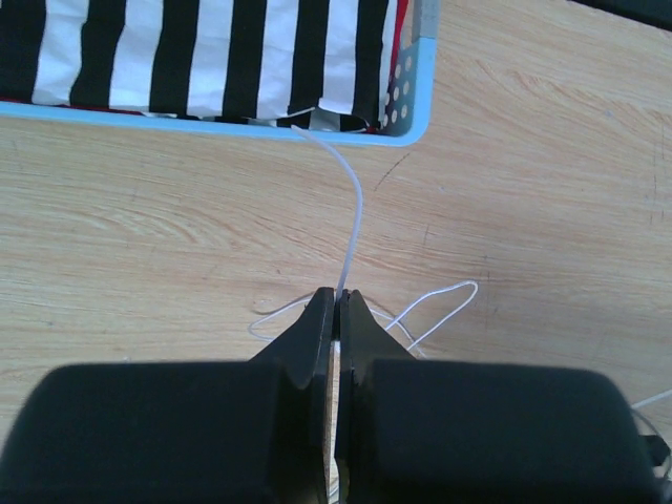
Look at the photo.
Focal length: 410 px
At what distance from the camera does the surface at column 442, row 22 appear, in cm? Leave out the unit.

32.4

Work out how far the surface at column 383, row 49 is from the surface at column 209, row 116. Give it in cm. Leave out the unit.

11.9

Distance of the surface at column 383, row 49 from camera < 50 cm? True or false?

true

